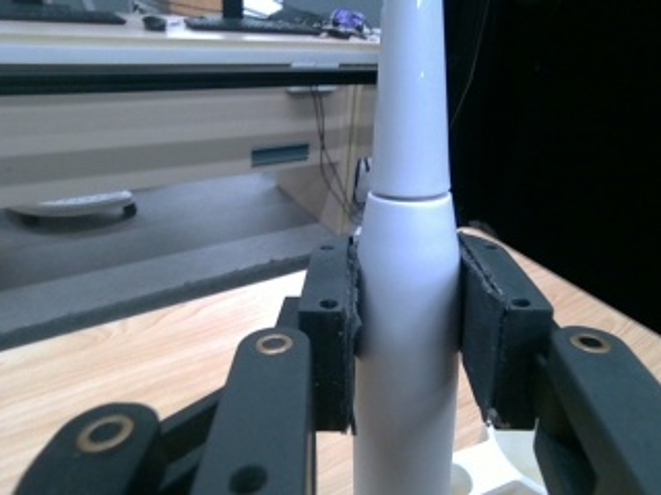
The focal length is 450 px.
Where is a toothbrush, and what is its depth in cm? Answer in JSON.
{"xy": [405, 341], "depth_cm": 9.2}
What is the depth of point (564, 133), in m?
1.002
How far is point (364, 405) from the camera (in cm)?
10.1
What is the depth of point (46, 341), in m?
0.397
